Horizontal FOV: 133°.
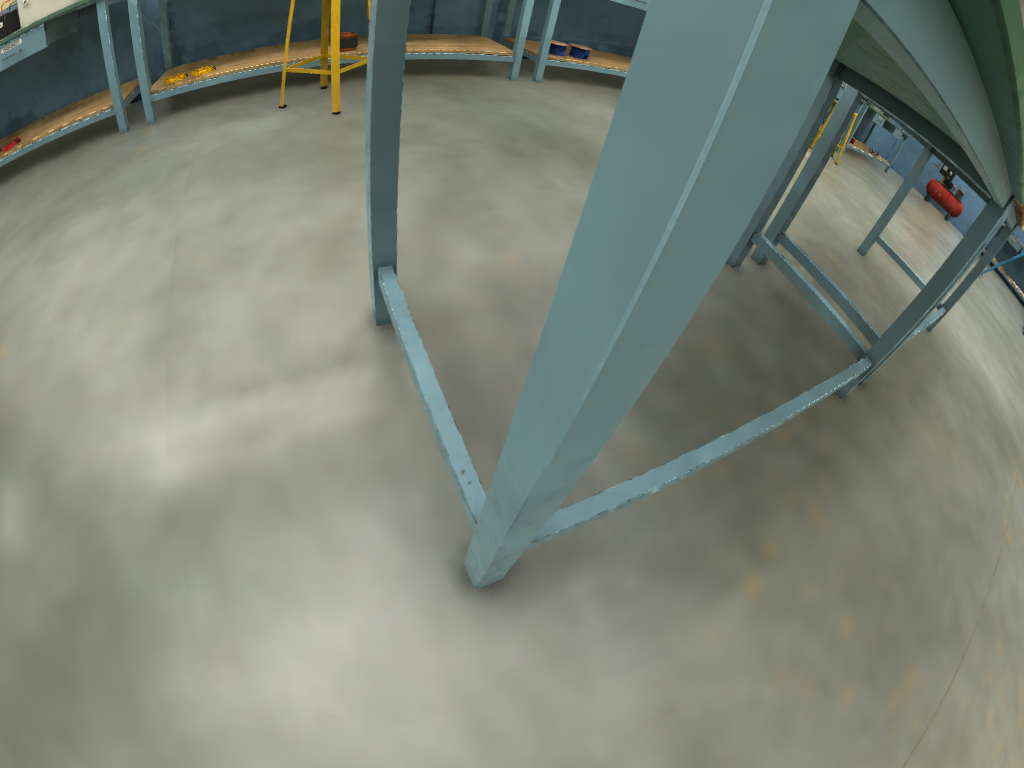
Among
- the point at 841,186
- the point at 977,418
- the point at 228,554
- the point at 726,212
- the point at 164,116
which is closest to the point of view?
the point at 726,212

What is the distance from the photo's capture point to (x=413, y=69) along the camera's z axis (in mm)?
2290

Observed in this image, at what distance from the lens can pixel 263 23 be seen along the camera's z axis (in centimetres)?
188.9

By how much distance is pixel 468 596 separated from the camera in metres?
0.660

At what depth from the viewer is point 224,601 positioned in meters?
0.560

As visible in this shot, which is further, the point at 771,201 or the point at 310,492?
the point at 771,201

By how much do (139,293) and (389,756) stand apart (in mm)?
1229

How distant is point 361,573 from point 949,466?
1.950m

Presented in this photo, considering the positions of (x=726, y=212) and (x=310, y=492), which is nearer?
(x=726, y=212)

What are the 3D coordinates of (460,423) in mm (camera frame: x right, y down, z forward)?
(-100, 77, 853)

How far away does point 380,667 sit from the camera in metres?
0.563

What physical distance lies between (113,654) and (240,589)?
0.306m

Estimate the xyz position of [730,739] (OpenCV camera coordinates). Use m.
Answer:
(0.393, 0.639, 0.544)

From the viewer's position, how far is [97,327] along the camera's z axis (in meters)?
0.799

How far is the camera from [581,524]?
61.2cm

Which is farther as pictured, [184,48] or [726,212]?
[184,48]

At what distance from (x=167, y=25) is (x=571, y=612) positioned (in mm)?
3506

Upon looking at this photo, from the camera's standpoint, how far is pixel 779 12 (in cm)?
7.8

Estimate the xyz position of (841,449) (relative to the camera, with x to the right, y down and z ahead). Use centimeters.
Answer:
(93.3, 18.5, 100.1)

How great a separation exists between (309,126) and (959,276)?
246.0cm

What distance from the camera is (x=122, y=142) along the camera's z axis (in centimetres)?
141.7

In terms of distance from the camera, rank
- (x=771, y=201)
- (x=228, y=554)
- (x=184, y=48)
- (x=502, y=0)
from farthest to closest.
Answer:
(x=502, y=0) → (x=184, y=48) → (x=771, y=201) → (x=228, y=554)

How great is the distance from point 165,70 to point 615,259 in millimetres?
3497
